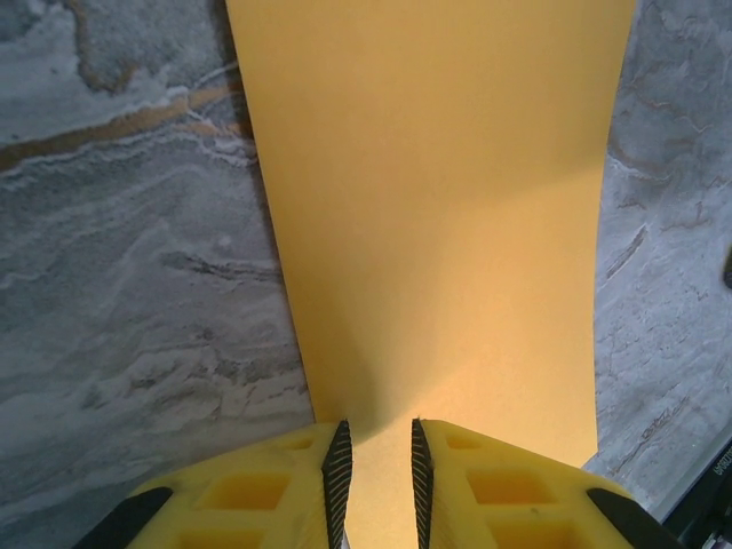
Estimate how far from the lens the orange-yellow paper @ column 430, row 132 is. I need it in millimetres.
82
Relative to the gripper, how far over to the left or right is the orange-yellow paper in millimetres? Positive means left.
-9
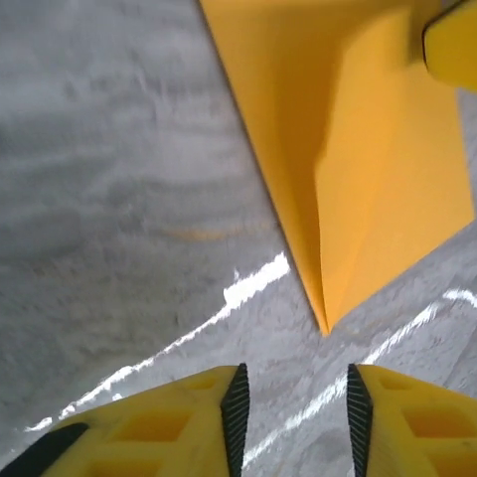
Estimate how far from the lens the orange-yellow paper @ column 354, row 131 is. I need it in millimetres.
131
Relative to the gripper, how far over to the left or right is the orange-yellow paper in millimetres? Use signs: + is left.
-19
